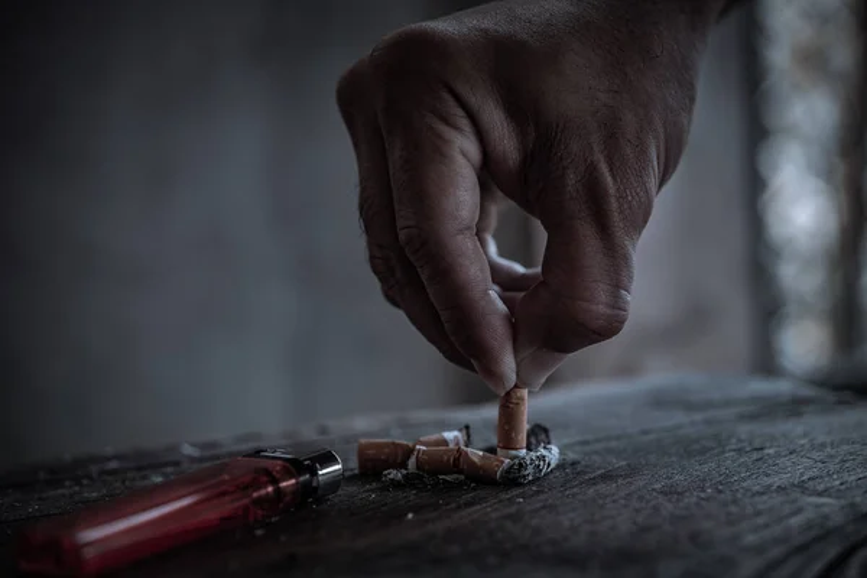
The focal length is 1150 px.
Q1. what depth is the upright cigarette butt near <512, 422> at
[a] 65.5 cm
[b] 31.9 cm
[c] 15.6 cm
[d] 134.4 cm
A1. [b] 31.9 cm

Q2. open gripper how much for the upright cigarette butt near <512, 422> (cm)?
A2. 0.8 cm

